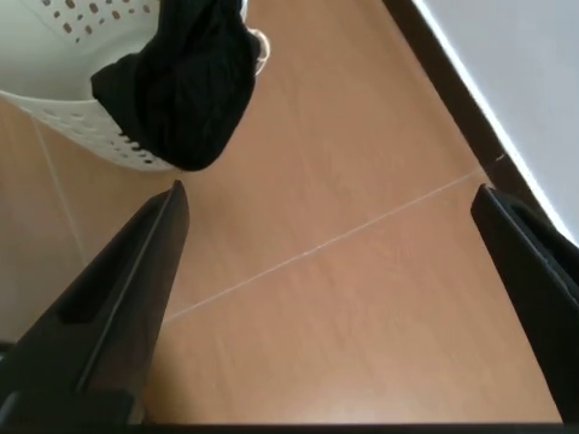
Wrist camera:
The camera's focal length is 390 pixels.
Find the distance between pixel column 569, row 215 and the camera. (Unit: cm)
65.5cm.

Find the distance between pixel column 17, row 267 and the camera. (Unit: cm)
74.5cm.

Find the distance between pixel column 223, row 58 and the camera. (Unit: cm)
46.8cm.

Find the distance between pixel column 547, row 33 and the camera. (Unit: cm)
56.4cm.

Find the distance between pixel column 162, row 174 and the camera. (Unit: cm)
80.6cm.

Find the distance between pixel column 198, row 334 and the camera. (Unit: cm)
72.6cm.

